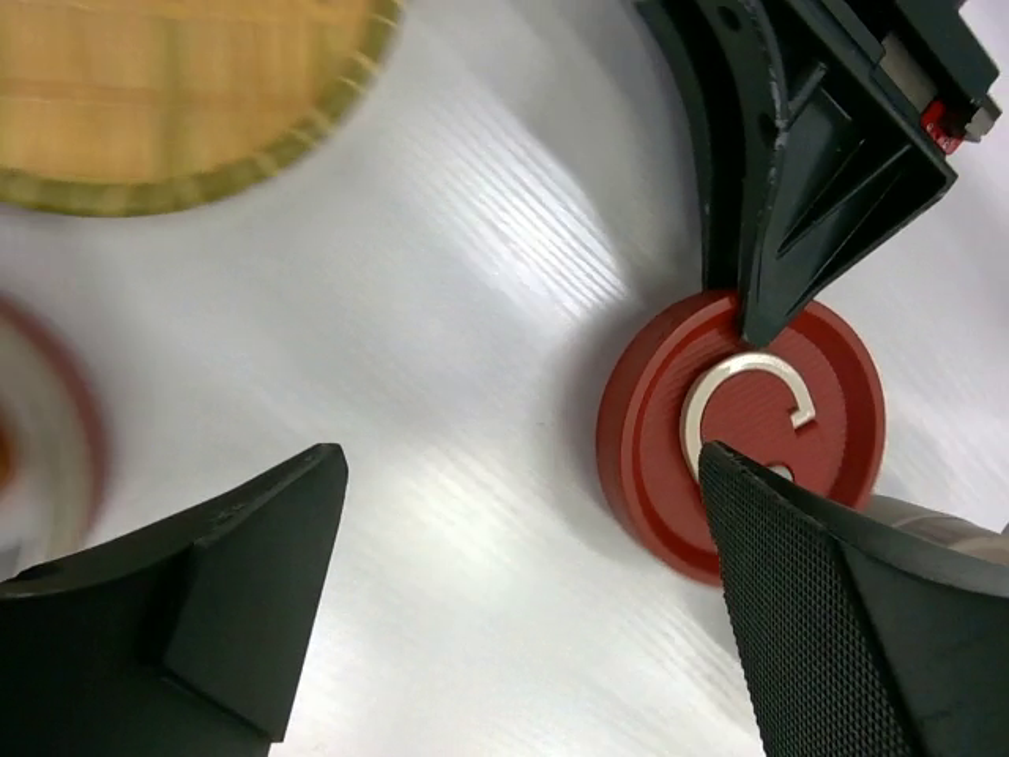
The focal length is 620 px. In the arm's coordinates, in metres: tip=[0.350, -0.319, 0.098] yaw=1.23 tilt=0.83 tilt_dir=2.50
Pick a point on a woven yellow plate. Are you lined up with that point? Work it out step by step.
Woven yellow plate: at (145, 106)
Going straight down, the gripper lands at: (450, 411)
Error right in the picture ≈ -0.091 m
Error up in the picture ≈ 0.095 m
Picture right, in the arm's axes = (cos(yaw), sin(yaw)) = (cos(1.23), sin(1.23)) = (0.334, 0.942)
Picture up, in the arm's axes = (-sin(yaw), cos(yaw)) = (-0.942, 0.334)
Move = error right × picture right + error up × picture up = -0.091 × (0.334, 0.942) + 0.095 × (-0.942, 0.334) = (-0.120, -0.054) m
New position = tip + move = (0.350, -0.319) + (-0.120, -0.054) = (0.230, -0.373) m
Distance to move = √((-0.120)² + (-0.054)²) = 0.132 m
Lined up (within 0.02 m)? 0.132 ≥ 0.02, so no
